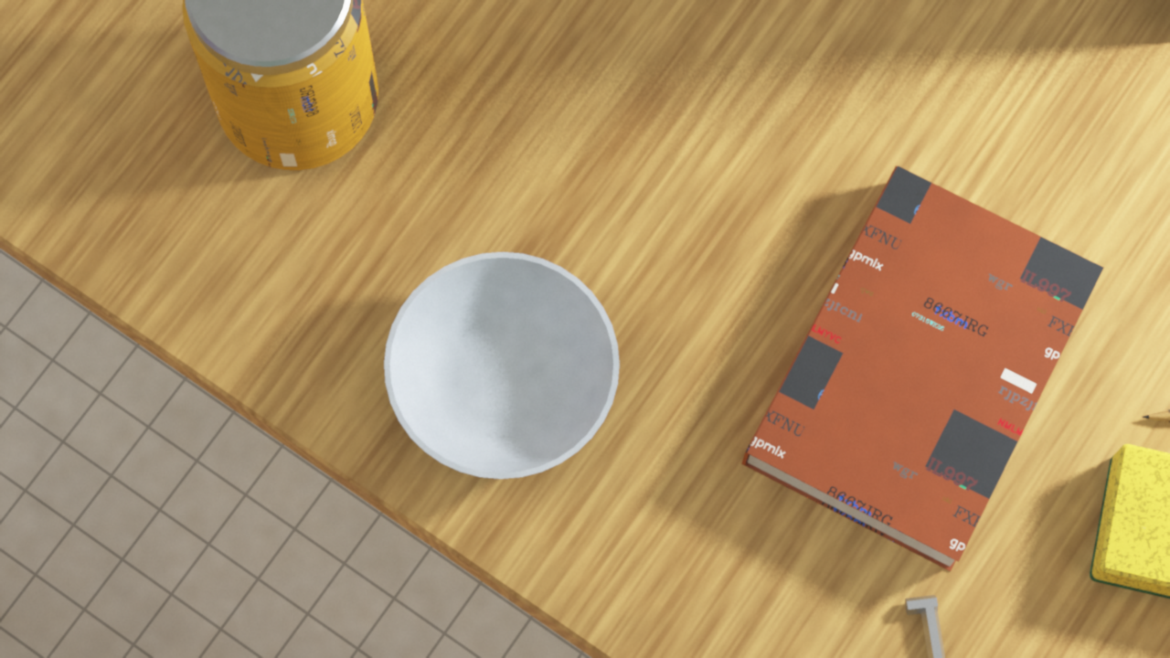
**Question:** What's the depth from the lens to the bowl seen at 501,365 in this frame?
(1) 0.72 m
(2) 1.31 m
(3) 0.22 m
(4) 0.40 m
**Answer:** 2

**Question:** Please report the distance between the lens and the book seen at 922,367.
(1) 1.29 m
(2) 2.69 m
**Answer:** 1

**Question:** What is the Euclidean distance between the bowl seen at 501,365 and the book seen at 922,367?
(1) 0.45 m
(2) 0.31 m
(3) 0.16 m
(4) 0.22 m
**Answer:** 4

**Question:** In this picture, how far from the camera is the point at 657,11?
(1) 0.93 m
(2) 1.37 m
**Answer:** 2

